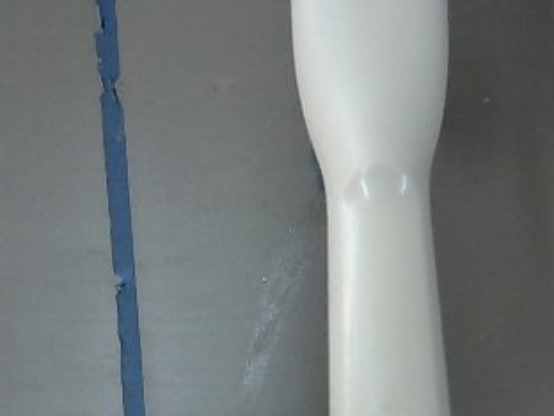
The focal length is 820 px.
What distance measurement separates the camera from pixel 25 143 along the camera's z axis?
0.389 m

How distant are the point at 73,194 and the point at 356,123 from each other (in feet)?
0.742

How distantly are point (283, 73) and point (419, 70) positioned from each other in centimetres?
18.4

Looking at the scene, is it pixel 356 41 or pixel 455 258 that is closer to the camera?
pixel 356 41

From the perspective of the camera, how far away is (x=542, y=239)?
362mm

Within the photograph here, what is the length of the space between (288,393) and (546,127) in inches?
6.58

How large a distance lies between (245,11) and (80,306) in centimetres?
15.4

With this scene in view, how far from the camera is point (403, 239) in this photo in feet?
0.580

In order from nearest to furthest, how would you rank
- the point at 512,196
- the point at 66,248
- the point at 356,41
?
1. the point at 356,41
2. the point at 512,196
3. the point at 66,248

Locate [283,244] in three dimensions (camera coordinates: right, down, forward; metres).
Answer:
(0.003, 0.017, 0.376)

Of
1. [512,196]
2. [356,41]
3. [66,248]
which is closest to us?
[356,41]

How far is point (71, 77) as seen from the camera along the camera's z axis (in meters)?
0.386

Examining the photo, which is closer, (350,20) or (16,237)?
(350,20)

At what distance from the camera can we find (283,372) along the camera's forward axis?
1.240 feet

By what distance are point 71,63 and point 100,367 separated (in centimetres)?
13.9

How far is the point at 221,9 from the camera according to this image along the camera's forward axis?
14.85 inches

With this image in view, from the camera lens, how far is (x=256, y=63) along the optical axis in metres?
0.376

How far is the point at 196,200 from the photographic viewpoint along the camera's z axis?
0.381 metres

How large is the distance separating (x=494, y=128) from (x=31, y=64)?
209mm

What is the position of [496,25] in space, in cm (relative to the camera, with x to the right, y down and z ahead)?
(9.5, -7.9, 36.3)

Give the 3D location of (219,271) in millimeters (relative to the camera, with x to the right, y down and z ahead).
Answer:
(-26, 29, 380)

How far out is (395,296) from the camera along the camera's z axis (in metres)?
0.170
